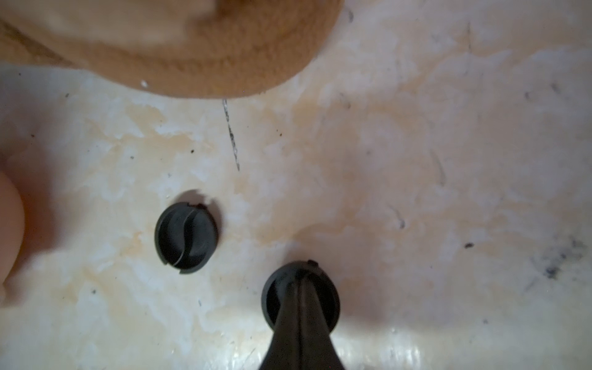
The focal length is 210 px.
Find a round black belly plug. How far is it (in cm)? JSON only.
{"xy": [186, 233], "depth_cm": 11.5}
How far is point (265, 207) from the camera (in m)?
0.12
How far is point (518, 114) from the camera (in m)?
0.10
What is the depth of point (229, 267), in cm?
11.9
